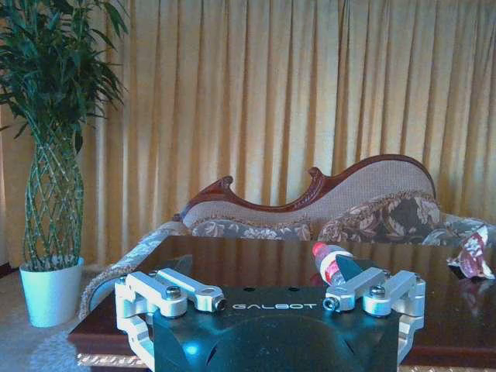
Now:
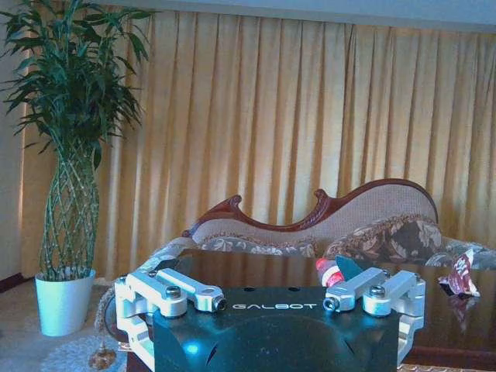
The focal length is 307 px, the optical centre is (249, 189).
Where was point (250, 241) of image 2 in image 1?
[243, 223]
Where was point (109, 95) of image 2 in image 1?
[87, 72]
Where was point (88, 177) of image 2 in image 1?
[70, 162]
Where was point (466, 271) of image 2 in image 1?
[480, 252]
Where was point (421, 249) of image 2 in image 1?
[419, 226]
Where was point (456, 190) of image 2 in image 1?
[452, 164]
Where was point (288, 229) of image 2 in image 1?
[282, 210]
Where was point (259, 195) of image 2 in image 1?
[251, 175]
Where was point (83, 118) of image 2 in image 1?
[58, 97]
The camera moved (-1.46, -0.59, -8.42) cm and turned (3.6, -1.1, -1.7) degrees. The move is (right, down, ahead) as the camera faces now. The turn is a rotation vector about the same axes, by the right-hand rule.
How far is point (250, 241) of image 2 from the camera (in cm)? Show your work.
Same point in image 1: (243, 223)
Lens distortion: small
Without the rotation = (243, 223) rotated by (-3.6, 1.1, 1.7) degrees = (248, 243)
Parallax in x = 248 - 250 = -2 px, too small to triangulate
Depth: about 183.8 cm
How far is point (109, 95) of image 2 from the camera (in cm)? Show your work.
Same point in image 1: (87, 72)
Lens distortion: small
Without the rotation = (87, 72) rotated by (-3.6, 1.1, 1.7) degrees = (101, 90)
Parallax in x = 101 - 109 = -8 px, too small to triangulate
Depth: about 183.1 cm
